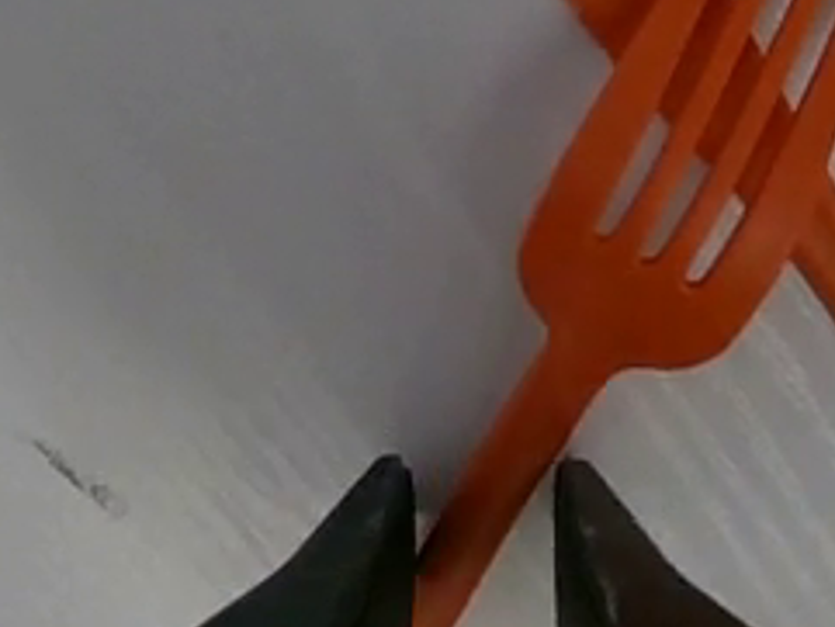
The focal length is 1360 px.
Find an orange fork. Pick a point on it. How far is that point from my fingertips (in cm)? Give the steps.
Where the fingertips would meet: pixel (475, 488), depth ~ 14.9 cm
Orange fork: pixel (614, 292), depth ~ 14.0 cm
Forward = object depth - fingertip depth = 14.0 - 14.9 = -0.9 cm
Right of the fingertips ~ 1.5 cm
Down from the fingertips ~ -2.1 cm
Distance = sqrt(forward**2 + right**2 + down**2) = sqrt((-0.9)**2 + 1.5**2 + (-2.1)**2) = 2.7 cm
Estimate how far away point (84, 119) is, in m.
0.145
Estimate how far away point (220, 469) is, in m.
0.159
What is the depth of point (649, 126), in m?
0.134
